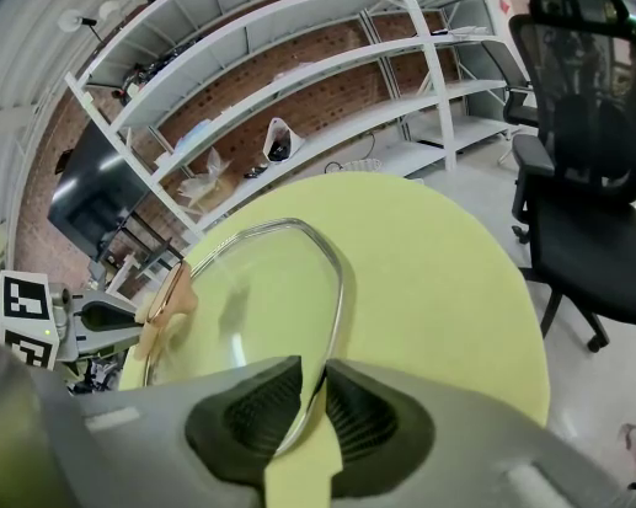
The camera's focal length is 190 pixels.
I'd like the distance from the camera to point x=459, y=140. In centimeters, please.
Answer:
Its depth is about 131.3 centimeters.
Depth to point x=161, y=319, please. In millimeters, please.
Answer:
Around 127 millimeters.
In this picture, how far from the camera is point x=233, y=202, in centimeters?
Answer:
About 114.6 centimeters from the camera.
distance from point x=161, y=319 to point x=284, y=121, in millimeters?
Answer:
About 1830 millimeters apart.
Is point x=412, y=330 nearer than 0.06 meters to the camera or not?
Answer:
Nope
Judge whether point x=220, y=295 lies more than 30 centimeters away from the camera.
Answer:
Nope
